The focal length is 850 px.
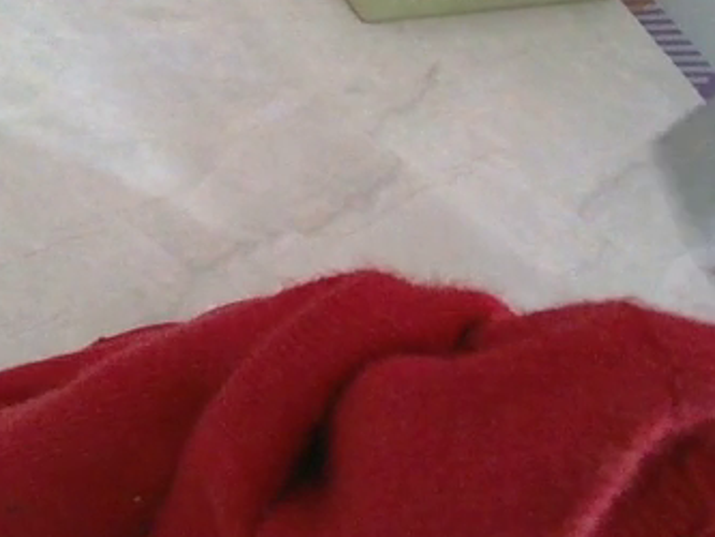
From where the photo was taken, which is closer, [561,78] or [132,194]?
[132,194]

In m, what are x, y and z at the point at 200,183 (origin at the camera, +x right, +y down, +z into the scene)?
(-0.075, -0.041, 0.400)

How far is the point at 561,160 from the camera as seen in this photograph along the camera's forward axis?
537 mm

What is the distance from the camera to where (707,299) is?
1.706ft

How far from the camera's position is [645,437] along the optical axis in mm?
49

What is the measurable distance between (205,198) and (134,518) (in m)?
0.306

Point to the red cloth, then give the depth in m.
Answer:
(464, 471), 0.053 m

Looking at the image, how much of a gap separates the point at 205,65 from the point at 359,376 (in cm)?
40.8

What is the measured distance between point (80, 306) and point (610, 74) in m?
0.437

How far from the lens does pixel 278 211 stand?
0.410m

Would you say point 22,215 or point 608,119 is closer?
point 22,215

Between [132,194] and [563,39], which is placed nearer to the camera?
[132,194]

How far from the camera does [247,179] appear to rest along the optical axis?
0.414 m

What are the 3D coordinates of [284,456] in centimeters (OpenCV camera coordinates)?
(-0.6, 1.5, 6.5)

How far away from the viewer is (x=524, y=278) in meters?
0.461

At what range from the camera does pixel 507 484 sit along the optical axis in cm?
5.1

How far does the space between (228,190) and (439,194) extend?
0.124 metres

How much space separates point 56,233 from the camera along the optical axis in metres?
0.349
